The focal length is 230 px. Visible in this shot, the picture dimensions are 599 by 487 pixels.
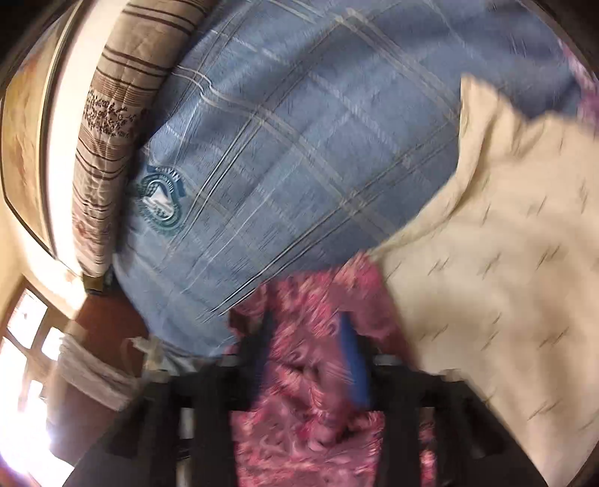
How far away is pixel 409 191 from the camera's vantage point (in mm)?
223

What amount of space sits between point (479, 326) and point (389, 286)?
0.103m

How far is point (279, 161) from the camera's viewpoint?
259 millimetres

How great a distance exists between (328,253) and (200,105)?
0.257 m

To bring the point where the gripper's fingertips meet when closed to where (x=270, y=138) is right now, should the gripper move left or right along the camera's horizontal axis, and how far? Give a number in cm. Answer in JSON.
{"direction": "left", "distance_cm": 4.1}

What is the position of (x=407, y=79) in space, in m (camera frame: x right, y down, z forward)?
(0.102, -0.172, 0.158)

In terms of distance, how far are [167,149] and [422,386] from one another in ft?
1.261

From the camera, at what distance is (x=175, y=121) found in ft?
0.801

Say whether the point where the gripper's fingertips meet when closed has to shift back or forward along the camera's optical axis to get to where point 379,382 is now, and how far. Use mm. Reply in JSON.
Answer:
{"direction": "back", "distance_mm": 58}

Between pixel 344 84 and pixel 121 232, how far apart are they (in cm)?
57.9

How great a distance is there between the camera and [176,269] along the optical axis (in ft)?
1.375

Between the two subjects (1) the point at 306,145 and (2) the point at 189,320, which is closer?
(1) the point at 306,145

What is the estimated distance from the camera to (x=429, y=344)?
157 millimetres

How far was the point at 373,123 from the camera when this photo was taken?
0.198 m

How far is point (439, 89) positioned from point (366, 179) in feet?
0.430

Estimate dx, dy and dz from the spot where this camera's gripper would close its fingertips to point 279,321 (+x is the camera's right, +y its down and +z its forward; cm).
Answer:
(-3.4, 5.6, 18.7)

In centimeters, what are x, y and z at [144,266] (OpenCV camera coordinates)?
(-38.9, 2.5, 46.6)

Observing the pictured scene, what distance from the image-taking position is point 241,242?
0.334m

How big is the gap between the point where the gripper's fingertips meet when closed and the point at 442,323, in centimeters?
11.5

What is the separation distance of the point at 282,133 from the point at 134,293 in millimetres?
636

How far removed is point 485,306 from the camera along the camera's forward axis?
0.128m

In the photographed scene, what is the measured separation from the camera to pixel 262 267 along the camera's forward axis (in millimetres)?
341

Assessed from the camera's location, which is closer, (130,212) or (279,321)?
(279,321)

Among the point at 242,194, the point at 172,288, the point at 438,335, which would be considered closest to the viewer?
the point at 438,335

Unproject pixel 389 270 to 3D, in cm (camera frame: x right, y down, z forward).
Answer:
(9.1, 1.5, 22.9)

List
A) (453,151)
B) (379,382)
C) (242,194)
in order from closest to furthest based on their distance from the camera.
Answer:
(379,382) < (453,151) < (242,194)

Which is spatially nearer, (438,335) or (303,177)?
(438,335)
